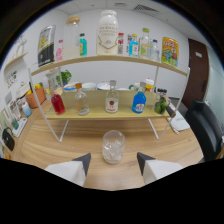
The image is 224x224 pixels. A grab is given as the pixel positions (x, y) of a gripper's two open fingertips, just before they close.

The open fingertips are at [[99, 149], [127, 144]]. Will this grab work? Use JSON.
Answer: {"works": true}

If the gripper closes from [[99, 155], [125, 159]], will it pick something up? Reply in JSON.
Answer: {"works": false, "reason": "slips"}

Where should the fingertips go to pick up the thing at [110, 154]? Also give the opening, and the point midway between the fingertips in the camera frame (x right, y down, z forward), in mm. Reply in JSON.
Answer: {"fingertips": [[99, 143], [127, 145]], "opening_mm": 83, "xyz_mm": [5, 92, 240]}

